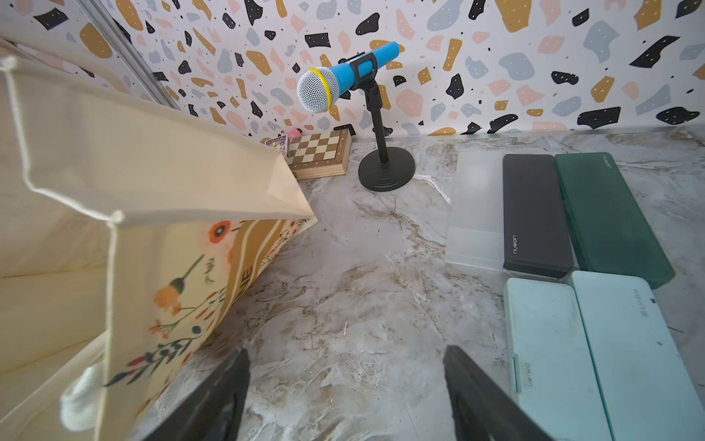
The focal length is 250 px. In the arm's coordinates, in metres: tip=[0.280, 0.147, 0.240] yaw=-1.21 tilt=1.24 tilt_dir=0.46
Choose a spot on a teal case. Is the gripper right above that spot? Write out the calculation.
Teal case: pixel (552, 372)
Where the gripper would land: (403, 431)
Gap right in the picture ≈ 0.148 m
Gap up in the picture ≈ 0.037 m
Picture right, in the arm's axes = (cos(yaw), sin(yaw)) = (cos(-1.21), sin(-1.21)) = (0.353, -0.936)
Picture up, in the arm's axes = (-sin(yaw), cos(yaw)) = (0.936, 0.353)
Move = gap right × picture right + gap up × picture up = 0.148 × (0.353, -0.936) + 0.037 × (0.936, 0.353) = (0.087, -0.125) m
Goal = tip + move = (0.280, 0.147) + (0.087, -0.125) = (0.367, 0.022) m
Length of the move = √(0.087² + (-0.125)²) = 0.152 m
Lined up (within 0.02 m)? 0.152 ≥ 0.02, so no
